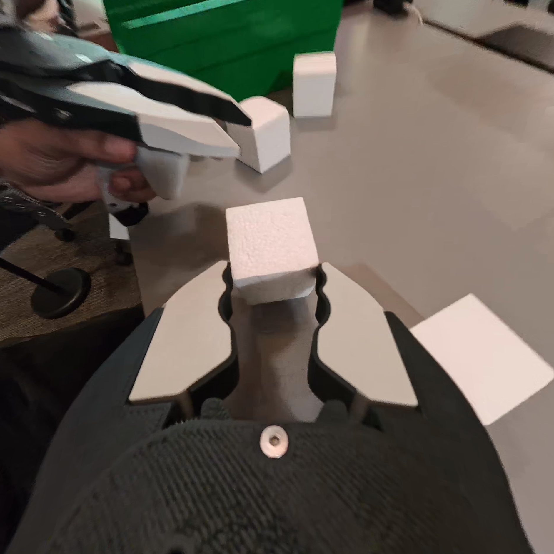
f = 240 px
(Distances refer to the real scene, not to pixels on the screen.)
Distance between point column 415, row 243 and point column 492, row 347 please
=> 4.5 in
How far off is point column 415, row 243 from whoever took this picture?
=> 8.3 in
Checking: how far is point column 96, row 286 from my camera right now?
=> 41.5 in
What's the z-distance of the foam block located at column 265, row 136 from the camera?
=> 9.5 in
Distance of the white foam cube located at column 269, row 249 from camera < 13 in? Return a boolean.
=> true
Let me know the depth of point column 143, row 12.
=> 14.2 in
